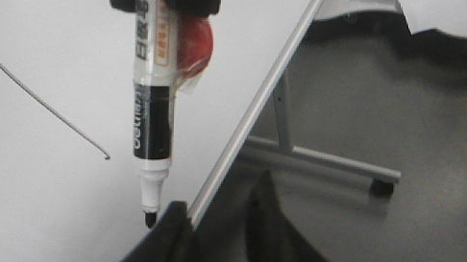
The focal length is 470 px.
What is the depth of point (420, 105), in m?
1.502
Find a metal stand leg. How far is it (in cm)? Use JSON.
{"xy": [384, 177], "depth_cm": 124.0}
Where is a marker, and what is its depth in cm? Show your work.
Position in the image: (157, 20)
Edges: (135, 100), (173, 101)
Apparent size = √((173 − 135)² + (101 − 100)²) = 38 px
Actual size ≈ 1.3 cm
Depth = focal length × actual size / apparent size = 470 × 1.3 / 38 = 16.1 cm
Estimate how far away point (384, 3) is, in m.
1.691
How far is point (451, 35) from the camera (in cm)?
151.6
